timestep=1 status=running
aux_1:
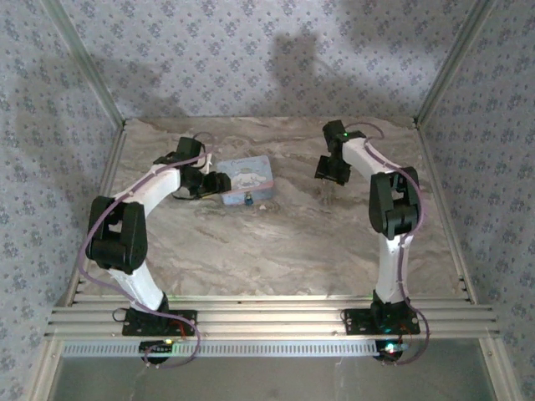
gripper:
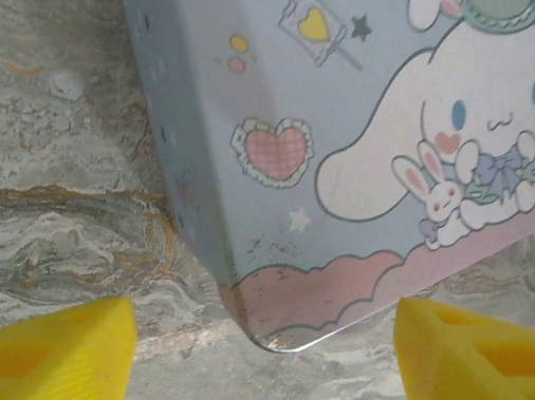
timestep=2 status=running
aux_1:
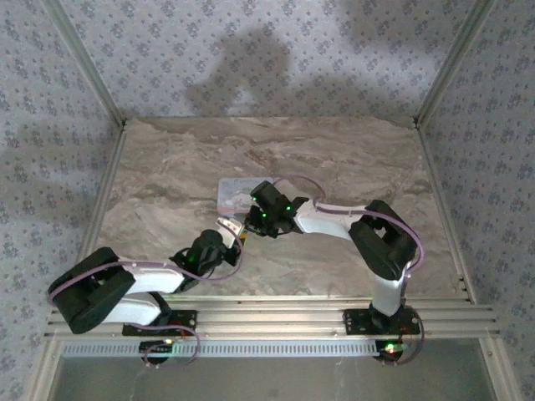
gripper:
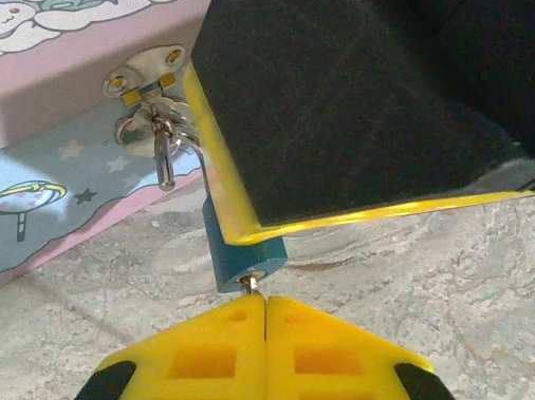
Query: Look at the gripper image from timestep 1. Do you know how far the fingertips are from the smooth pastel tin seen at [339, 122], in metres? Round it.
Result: 0.05
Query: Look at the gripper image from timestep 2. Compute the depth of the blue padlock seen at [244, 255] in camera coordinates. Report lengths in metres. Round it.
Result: 0.09
